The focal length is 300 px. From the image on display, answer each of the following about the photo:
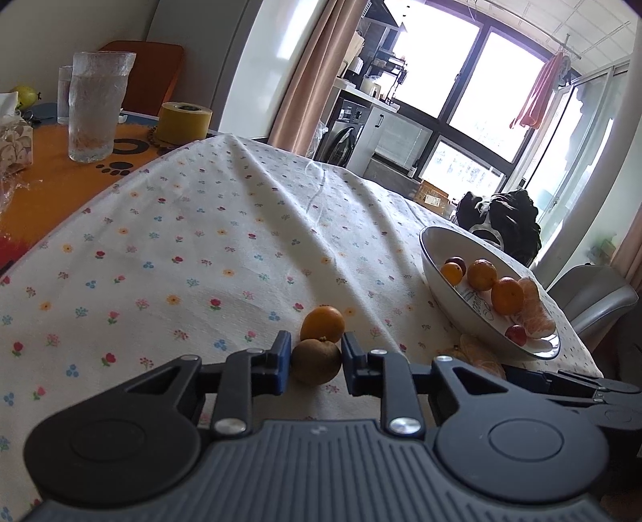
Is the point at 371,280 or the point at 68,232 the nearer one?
the point at 68,232

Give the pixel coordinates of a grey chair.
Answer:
(594, 297)

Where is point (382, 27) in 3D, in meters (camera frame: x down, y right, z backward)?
(-2.299, 0.623, -2.122)

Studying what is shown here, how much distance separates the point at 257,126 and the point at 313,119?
29.1 cm

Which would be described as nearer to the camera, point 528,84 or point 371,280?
point 371,280

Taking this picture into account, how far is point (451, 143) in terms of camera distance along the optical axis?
2.45 m

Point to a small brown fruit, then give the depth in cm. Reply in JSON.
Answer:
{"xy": [316, 361], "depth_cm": 13.7}

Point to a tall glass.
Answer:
(100, 109)

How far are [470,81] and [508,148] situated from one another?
28.16 inches

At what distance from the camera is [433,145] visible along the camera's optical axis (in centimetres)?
252.7

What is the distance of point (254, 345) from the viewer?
16.3 centimetres

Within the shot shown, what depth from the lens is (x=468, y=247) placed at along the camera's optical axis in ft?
1.17

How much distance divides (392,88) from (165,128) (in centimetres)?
266.2

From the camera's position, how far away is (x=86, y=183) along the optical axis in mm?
218

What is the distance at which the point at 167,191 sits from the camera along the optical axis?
24.5 centimetres

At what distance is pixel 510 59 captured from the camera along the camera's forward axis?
178.0cm

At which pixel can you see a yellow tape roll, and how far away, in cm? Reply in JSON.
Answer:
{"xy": [185, 123], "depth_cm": 35.3}

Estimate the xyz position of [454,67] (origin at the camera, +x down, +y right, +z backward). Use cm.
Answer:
(-188.6, 129.5, -212.9)

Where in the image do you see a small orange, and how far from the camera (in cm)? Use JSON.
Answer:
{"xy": [322, 323], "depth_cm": 17.3}

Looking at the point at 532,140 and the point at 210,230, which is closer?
the point at 210,230

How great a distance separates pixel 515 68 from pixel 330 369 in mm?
3062

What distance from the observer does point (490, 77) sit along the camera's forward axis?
1968mm
